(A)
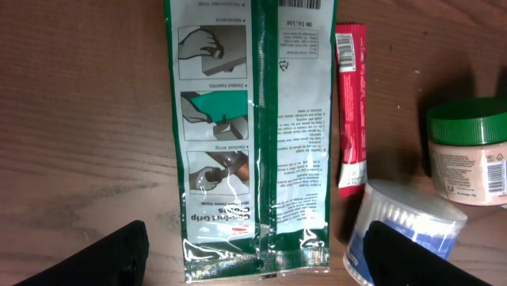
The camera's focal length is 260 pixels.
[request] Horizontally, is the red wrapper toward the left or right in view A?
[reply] Right
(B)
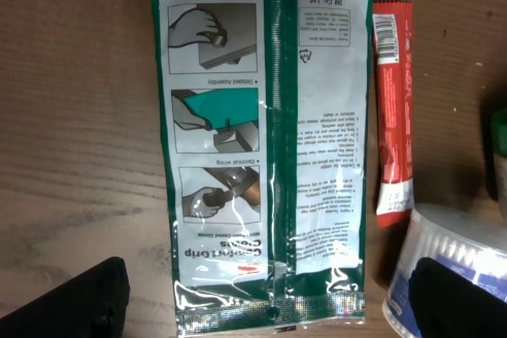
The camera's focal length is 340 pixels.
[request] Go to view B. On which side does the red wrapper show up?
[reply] Right
